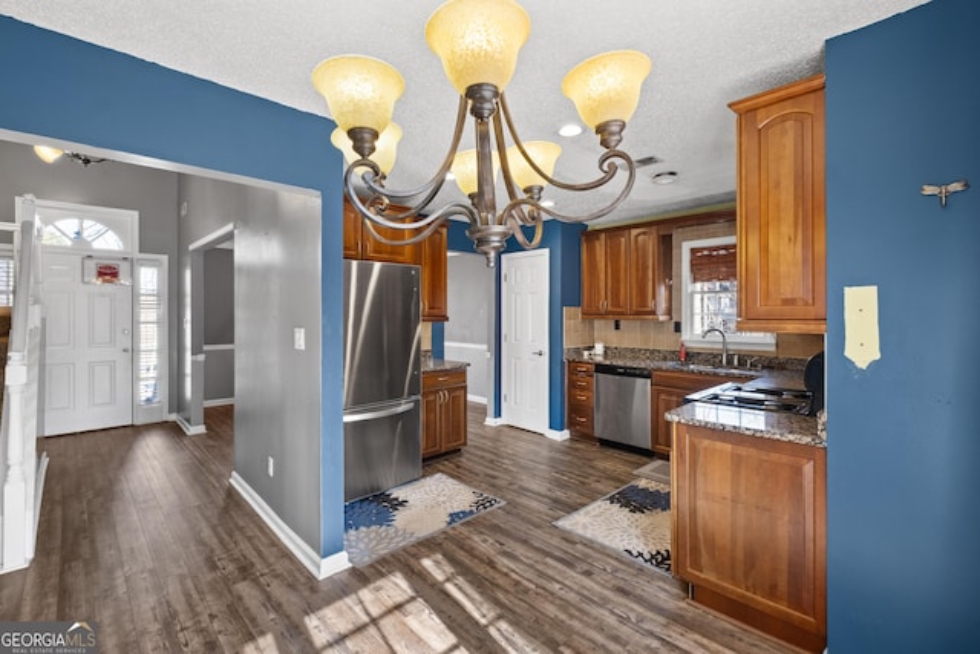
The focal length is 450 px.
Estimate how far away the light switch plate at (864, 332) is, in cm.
167.5
